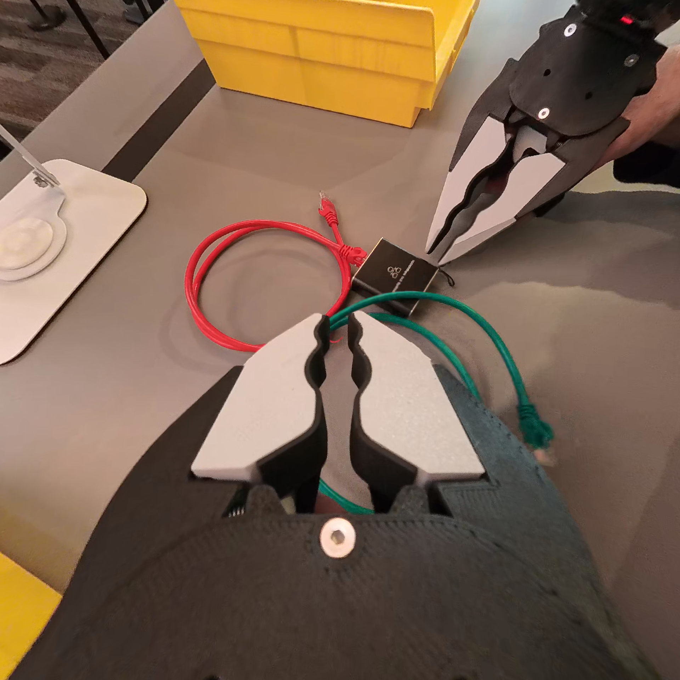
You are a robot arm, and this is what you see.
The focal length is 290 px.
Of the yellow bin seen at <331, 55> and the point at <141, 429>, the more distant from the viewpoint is the yellow bin seen at <331, 55>.
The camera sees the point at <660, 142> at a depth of 9.1 inches.
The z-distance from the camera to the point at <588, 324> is 9.4 inches.
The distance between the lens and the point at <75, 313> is 10.8 inches.
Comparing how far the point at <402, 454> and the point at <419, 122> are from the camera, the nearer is the point at <402, 454>.
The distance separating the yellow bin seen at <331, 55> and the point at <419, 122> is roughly 4.6 inches.
